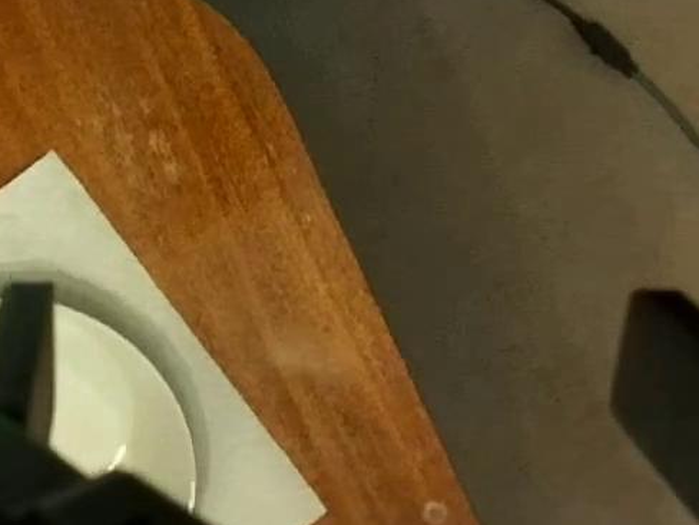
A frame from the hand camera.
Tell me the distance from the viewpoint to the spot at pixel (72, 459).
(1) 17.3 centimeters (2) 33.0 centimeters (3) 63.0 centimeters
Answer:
3
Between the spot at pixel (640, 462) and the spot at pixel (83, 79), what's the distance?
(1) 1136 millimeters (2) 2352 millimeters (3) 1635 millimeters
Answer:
1
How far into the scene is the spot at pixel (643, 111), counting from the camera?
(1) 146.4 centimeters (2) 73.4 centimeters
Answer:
1
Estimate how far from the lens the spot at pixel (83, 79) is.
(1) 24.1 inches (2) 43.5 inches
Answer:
1
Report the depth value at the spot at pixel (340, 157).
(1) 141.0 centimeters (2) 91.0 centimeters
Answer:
1
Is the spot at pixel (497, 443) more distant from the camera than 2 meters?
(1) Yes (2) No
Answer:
2
